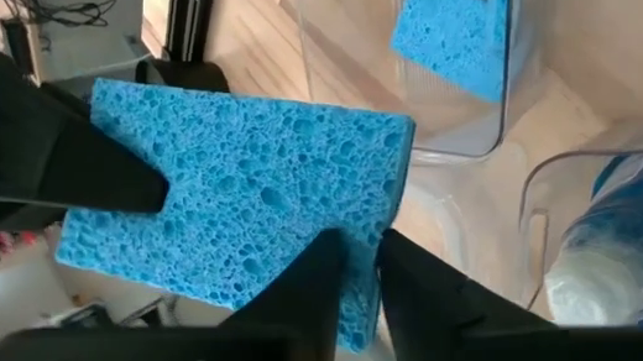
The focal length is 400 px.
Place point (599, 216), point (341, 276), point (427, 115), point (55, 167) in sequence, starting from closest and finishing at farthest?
point (341, 276) < point (55, 167) < point (599, 216) < point (427, 115)

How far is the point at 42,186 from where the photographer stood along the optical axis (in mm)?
117

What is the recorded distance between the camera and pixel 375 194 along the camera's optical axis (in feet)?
0.347

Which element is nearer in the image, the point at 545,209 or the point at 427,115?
the point at 545,209

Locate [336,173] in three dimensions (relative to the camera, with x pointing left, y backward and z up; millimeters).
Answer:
(-4, -110, 2)

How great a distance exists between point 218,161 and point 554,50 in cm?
26.0

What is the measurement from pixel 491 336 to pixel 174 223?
0.101 m

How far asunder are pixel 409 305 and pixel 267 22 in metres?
0.461

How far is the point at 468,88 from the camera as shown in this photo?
306mm

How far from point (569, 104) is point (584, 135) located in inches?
0.95

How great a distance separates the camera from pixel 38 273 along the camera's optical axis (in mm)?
4631

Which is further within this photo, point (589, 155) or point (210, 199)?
point (589, 155)

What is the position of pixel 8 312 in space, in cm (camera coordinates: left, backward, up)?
(348.9, -443.5, -146.6)

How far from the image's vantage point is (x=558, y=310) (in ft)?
0.523

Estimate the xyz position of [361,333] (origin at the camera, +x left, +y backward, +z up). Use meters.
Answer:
(-0.010, -0.101, -0.039)

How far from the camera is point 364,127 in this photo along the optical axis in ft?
0.358

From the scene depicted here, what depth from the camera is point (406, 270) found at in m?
0.079

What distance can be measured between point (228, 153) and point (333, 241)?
4.6 cm

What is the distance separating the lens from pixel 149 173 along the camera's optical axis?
12.4 cm

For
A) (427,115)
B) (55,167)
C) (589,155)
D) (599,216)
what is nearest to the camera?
(55,167)

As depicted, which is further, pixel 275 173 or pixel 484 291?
pixel 275 173

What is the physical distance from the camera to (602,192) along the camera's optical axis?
208mm

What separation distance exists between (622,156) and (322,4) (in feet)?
0.982
